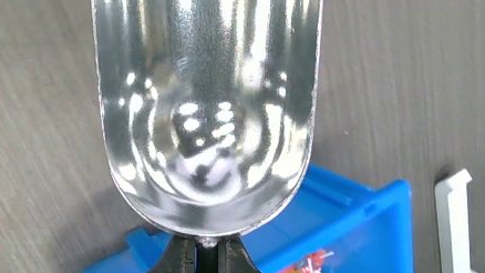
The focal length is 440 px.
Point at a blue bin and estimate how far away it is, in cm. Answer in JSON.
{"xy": [336, 215], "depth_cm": 28.4}
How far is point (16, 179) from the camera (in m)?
0.281
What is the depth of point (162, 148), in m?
0.122
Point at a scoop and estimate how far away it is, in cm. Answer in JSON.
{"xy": [206, 8], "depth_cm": 11.2}
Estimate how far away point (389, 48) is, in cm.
39.7
